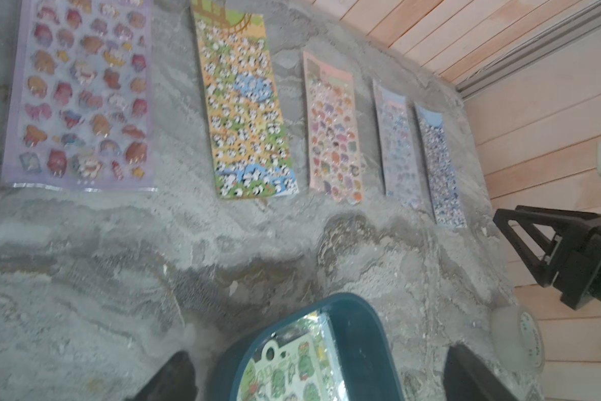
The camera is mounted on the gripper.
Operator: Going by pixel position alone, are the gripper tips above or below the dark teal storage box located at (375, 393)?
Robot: above
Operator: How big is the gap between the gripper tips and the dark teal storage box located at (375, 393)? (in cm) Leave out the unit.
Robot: 28.2
